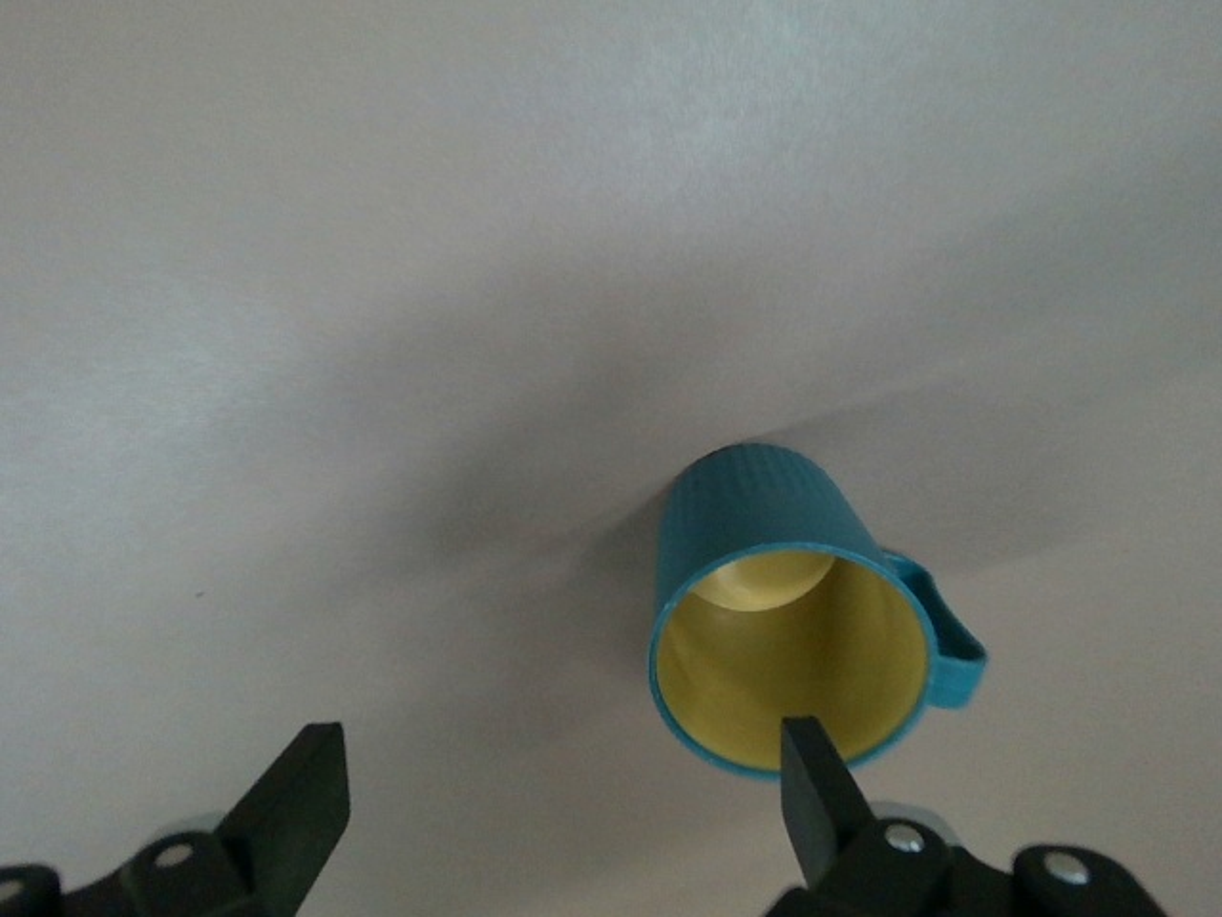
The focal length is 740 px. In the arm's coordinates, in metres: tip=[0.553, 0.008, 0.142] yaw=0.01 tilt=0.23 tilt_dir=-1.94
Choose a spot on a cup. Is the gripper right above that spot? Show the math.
Cup: pixel (787, 612)
Where the gripper would land: (615, 489)
Offset right in the image ≈ 0.072 m
Offset up in the image ≈ -0.052 m
Image right, in the arm's axes = (cos(yaw), sin(yaw)) = (cos(0.01), sin(0.01)) = (1.000, 0.010)
Image up, in the arm's axes = (-sin(yaw), cos(yaw)) = (-0.010, 1.000)
Move = offset right * image right + offset up * image up = 0.072 * (1.000, 0.010) + (-0.052) * (-0.010, 1.000) = (0.073, -0.051) m
Target = tip + move = (0.553, 0.008) + (0.073, -0.051) = (0.626, -0.043) m
Length of the move = sqrt(0.073^2 + (-0.051)^2) = 0.089 m
Lined up (within 0.02 m)? 0.089 >= 0.02, so no
